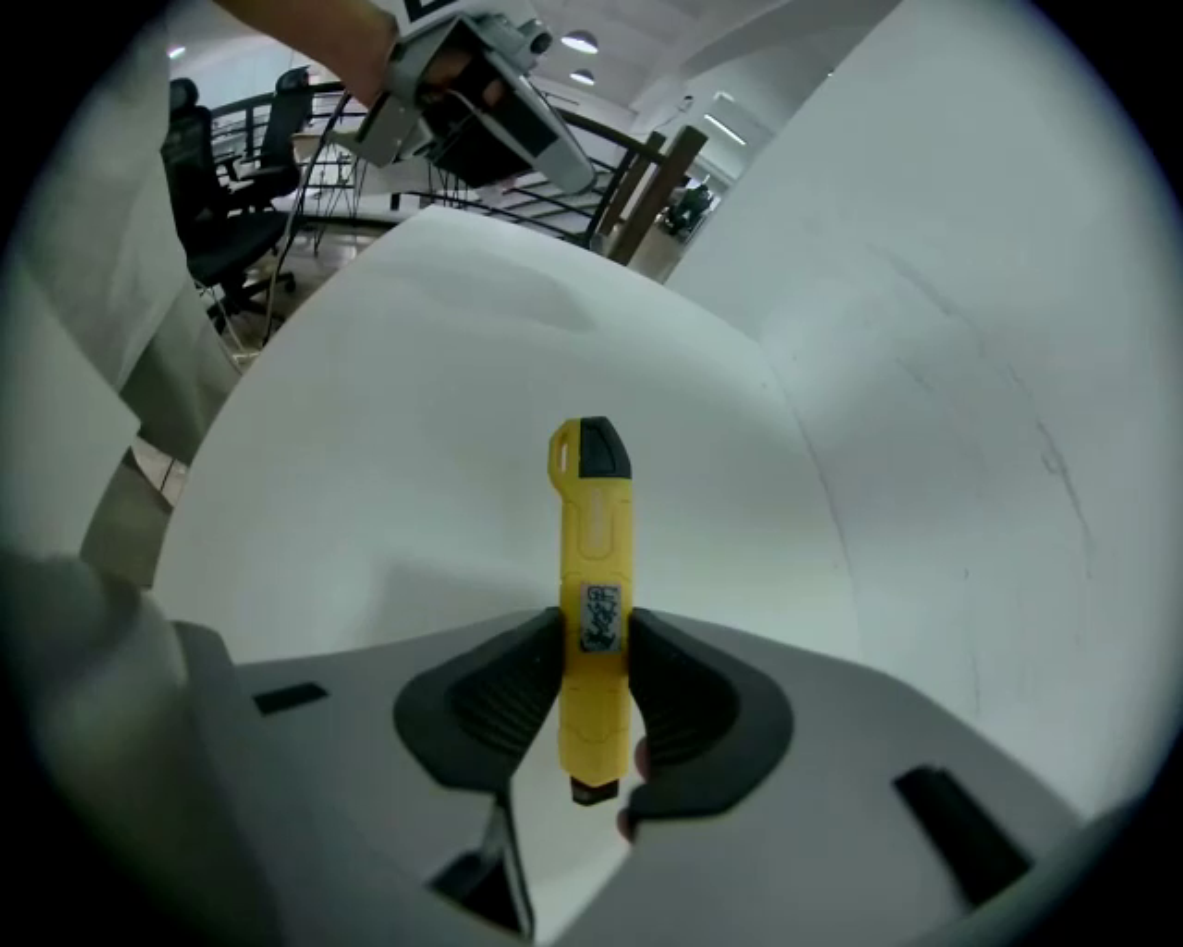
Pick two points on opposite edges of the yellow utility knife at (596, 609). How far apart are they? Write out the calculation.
True size ~ 2.8 cm
Opposite edges: (560, 611), (631, 608)
Size in pixels = sqrt((631 - 560)**2 + (611 - 608)**2) = 71 px
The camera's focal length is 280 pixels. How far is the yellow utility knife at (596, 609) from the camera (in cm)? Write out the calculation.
Depth = focal length * true size / size in pixels = 280 * 2.8 / 71 = 11.0 cm
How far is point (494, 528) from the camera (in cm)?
14.3
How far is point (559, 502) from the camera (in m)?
0.166
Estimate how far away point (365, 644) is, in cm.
9.3
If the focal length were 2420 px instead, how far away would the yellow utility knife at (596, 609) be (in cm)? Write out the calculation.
Depth = focal length * true size / size in pixels = 2420 * 2.8 / 71 = 95.4 cm
